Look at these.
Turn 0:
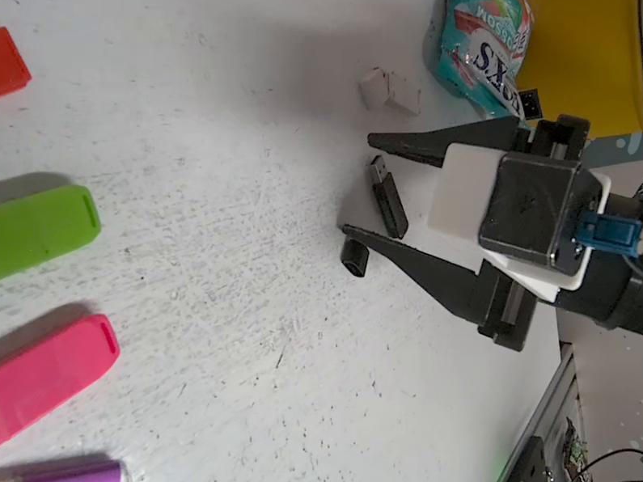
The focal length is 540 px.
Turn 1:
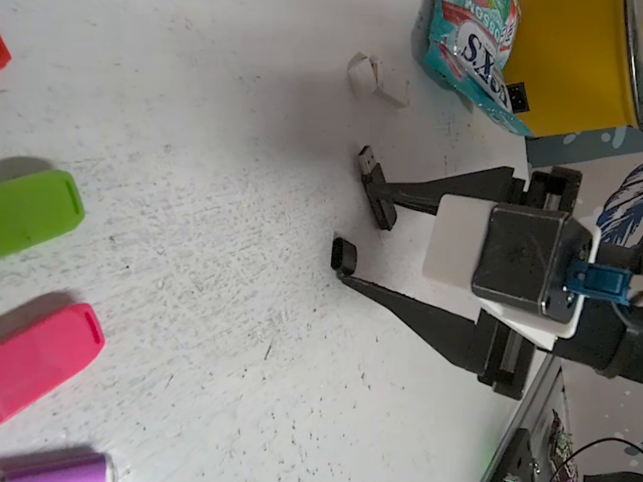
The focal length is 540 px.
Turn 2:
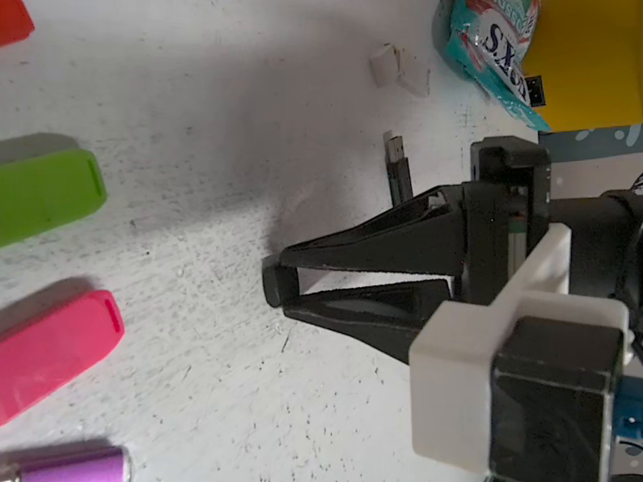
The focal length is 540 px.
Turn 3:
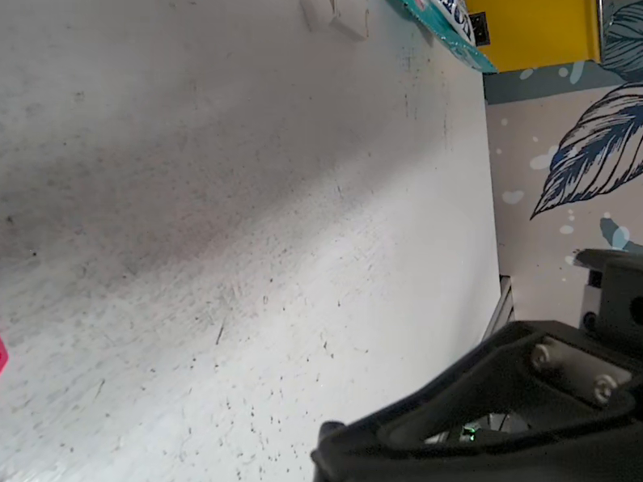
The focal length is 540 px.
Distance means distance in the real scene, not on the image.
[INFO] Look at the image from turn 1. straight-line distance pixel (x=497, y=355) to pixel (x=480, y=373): 1.1cm
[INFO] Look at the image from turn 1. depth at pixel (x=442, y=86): 43.9cm
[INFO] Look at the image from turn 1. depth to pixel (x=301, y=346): 26.9cm
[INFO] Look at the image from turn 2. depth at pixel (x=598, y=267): 19.6cm
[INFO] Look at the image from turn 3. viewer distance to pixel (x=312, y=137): 28.3cm
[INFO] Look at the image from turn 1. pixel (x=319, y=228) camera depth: 28.8cm
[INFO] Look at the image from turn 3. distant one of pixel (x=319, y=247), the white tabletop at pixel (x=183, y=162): pixel (x=319, y=247)
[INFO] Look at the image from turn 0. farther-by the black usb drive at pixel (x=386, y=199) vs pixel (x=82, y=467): 16.2cm
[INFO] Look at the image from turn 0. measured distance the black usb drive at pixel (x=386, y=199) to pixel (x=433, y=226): 14.2cm
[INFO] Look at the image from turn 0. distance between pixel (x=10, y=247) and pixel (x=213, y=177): 9.0cm
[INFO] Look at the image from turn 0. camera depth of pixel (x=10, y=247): 15.1cm
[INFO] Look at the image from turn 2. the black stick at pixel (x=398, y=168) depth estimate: 32.6cm
